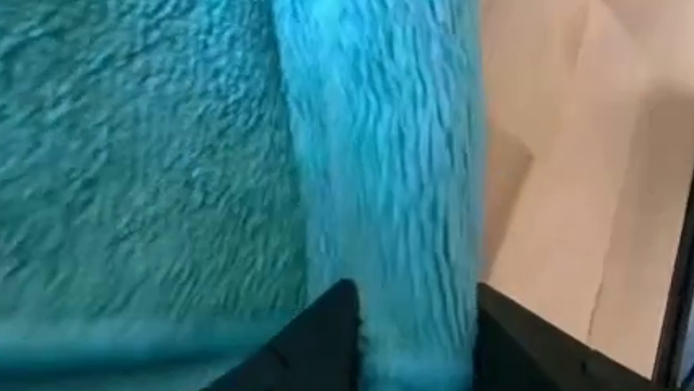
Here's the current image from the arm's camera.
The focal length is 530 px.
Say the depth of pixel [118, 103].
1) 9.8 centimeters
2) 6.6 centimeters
1
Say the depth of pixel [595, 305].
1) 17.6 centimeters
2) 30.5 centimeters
1
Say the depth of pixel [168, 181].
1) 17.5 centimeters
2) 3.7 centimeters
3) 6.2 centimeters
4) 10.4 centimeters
4
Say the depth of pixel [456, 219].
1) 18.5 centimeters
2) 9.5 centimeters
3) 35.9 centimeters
2
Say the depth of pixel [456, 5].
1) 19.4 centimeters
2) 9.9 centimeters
2
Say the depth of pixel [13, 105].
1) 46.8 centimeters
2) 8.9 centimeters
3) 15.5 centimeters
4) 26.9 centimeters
2
